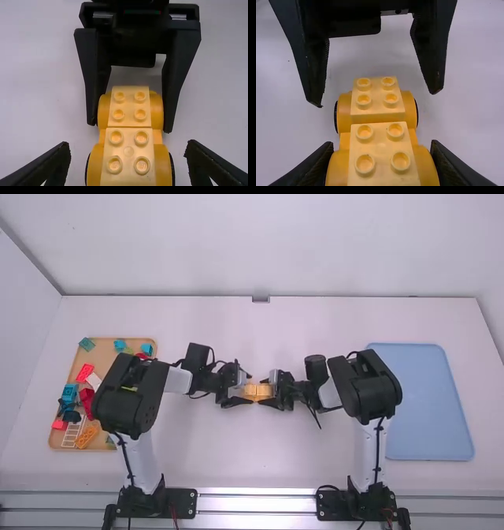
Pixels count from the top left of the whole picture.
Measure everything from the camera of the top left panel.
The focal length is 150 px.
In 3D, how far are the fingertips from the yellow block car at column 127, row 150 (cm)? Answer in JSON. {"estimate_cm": 0.2}
